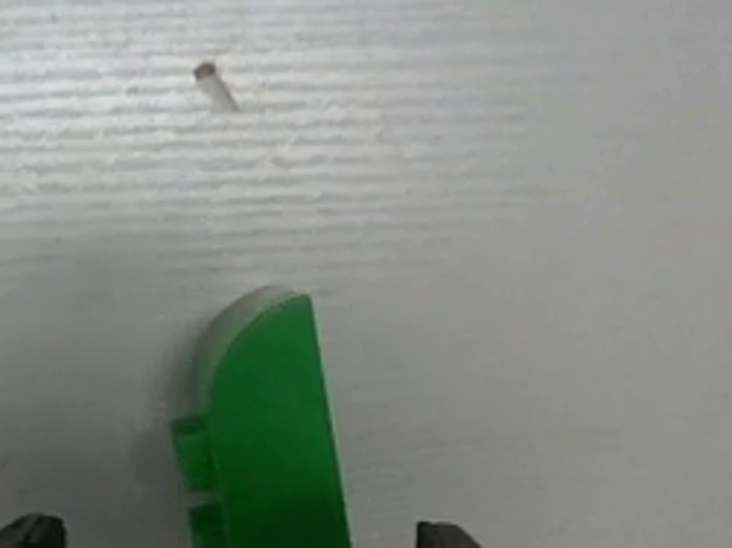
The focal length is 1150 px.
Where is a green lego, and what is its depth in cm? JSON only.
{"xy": [255, 450], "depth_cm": 17.7}
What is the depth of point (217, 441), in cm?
17.5
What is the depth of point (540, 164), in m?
0.210
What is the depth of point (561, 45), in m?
0.207
